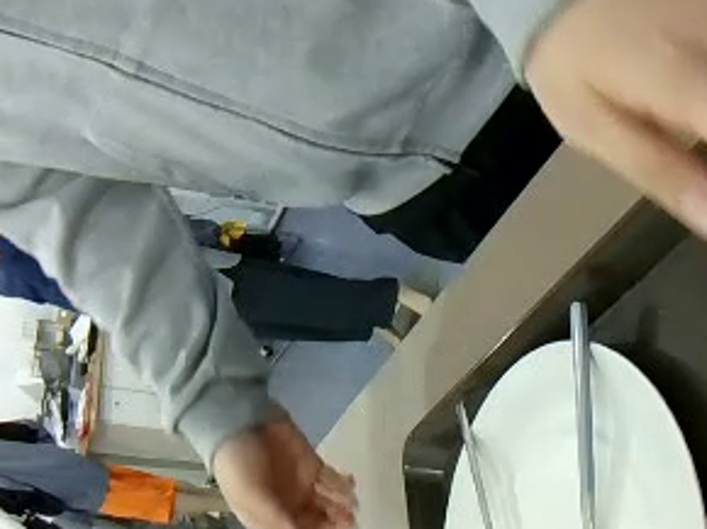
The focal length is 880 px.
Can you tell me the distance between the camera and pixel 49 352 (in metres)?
5.089

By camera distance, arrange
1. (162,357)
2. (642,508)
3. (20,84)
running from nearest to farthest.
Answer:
(642,508) → (20,84) → (162,357)

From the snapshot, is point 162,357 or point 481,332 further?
point 162,357

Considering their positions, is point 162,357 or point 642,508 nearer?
point 642,508

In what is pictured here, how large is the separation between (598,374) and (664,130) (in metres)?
0.181

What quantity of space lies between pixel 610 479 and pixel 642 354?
2.69 inches

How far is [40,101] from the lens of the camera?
58.7 cm

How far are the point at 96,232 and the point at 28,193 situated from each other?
2.60 inches

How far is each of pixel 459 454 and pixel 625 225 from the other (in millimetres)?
241

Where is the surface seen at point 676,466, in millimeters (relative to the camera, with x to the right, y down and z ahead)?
(151, 95, 386)

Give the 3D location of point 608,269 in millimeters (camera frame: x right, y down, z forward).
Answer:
(136, 2, 459)

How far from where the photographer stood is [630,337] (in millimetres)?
457

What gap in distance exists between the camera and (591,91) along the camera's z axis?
31.8cm

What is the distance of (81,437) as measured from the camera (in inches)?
171.54

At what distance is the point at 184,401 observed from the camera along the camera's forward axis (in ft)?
2.282

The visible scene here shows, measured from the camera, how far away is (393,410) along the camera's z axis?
75.0 cm

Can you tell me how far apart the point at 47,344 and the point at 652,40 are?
5.273 metres

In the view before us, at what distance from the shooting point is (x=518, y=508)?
0.517 metres

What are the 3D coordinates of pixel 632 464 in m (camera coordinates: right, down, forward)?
(0.140, 0.101, 0.420)

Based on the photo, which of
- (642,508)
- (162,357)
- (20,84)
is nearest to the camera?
(642,508)

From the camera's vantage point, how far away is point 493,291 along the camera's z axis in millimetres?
623

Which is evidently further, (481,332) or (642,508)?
(481,332)

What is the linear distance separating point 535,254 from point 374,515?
1.011ft
